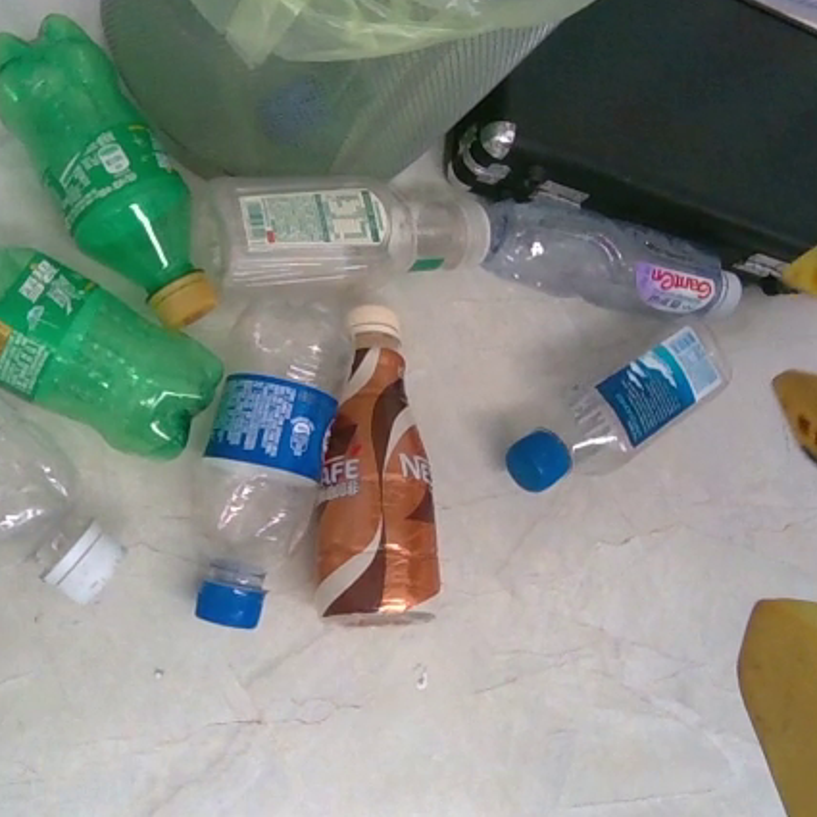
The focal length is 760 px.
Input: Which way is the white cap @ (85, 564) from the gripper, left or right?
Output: left
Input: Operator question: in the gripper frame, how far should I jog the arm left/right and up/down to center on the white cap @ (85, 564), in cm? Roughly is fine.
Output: 11 cm to the left, 14 cm down
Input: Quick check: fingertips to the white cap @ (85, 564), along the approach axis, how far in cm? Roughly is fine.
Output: about 18 cm
